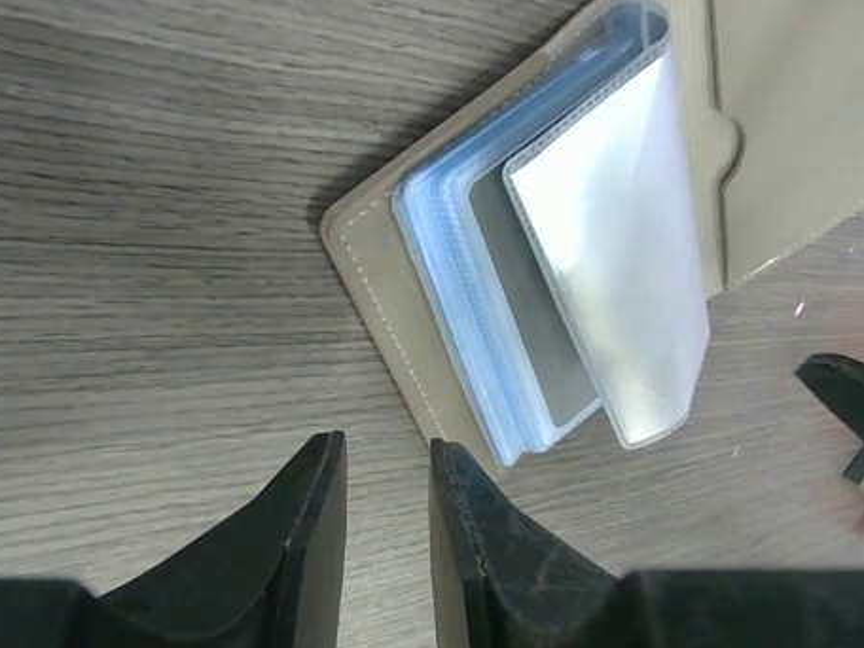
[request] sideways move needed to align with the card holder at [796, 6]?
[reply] 0.096m right
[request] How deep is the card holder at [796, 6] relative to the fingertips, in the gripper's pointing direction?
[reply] About 0.100m
